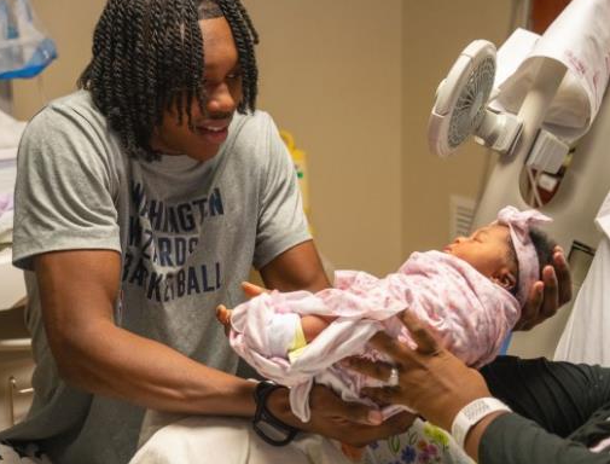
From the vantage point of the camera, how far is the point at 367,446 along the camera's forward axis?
55.4 inches

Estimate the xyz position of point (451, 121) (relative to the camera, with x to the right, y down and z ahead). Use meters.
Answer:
(0.26, -0.20, 1.69)

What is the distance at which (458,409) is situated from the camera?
113 centimetres

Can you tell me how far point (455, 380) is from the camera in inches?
45.2

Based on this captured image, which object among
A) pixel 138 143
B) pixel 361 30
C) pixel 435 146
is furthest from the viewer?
pixel 361 30

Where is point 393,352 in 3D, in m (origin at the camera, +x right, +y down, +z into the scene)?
(0.11, 0.15, 1.17)

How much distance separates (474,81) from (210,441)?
828mm

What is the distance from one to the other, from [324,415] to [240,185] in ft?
1.51

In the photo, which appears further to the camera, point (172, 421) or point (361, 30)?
point (361, 30)

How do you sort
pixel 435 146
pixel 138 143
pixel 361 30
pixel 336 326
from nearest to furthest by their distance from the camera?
pixel 336 326
pixel 138 143
pixel 435 146
pixel 361 30

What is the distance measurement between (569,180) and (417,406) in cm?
78

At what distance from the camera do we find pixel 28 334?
2169mm

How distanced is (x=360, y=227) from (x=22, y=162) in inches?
83.7

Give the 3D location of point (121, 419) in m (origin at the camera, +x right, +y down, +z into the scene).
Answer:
(-0.29, 0.30, 1.48)

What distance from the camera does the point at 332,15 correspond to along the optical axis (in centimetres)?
316

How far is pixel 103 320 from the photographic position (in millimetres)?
1330

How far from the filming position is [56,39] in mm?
2783

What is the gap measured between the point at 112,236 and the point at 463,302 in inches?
19.9

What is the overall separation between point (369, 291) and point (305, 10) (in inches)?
80.7

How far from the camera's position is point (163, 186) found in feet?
4.87

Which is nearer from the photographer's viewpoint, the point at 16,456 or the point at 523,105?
the point at 16,456

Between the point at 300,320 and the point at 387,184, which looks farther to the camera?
the point at 387,184

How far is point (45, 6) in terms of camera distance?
108 inches
